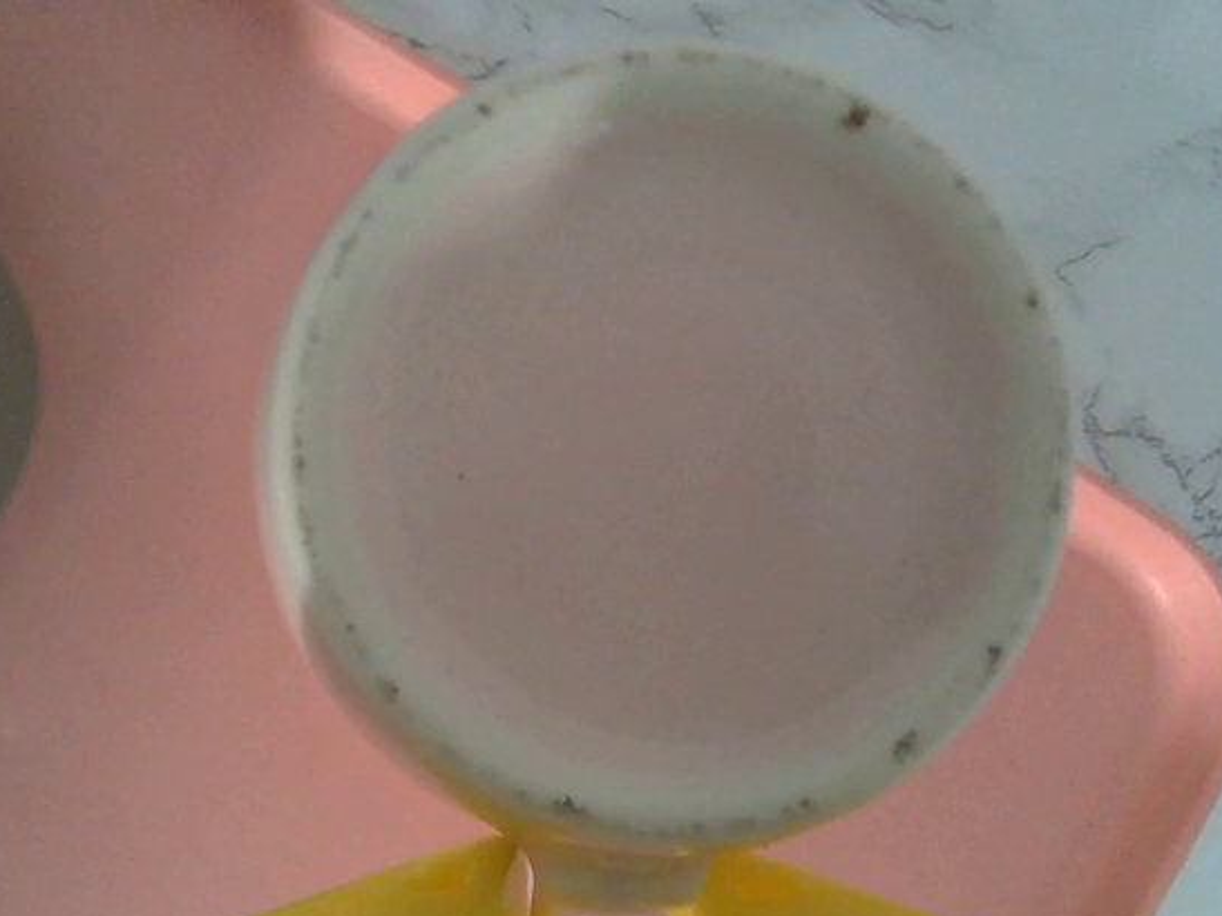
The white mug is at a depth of 6.8 cm.
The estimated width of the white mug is 6.3 cm.
